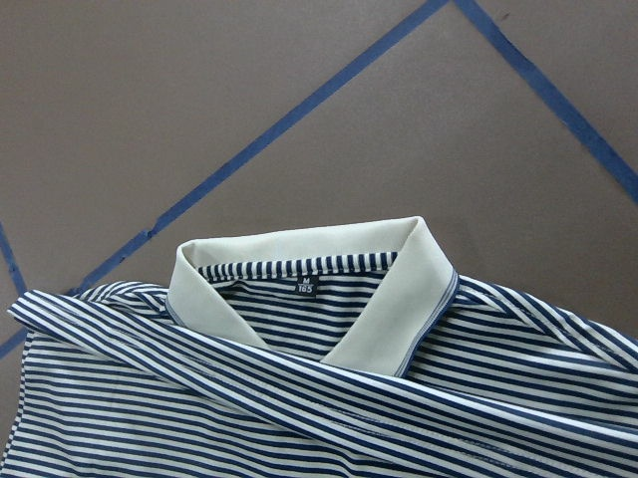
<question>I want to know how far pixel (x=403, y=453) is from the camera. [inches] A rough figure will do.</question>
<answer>~10in</answer>
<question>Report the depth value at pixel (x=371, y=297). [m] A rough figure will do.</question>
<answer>~0.26m</answer>
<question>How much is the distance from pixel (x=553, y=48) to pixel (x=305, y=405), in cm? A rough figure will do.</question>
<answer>~25cm</answer>
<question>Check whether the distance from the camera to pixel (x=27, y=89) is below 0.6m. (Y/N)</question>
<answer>Y</answer>
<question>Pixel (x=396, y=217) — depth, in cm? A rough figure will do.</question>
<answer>~28cm</answer>
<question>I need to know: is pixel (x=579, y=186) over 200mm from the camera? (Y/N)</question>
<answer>Y</answer>
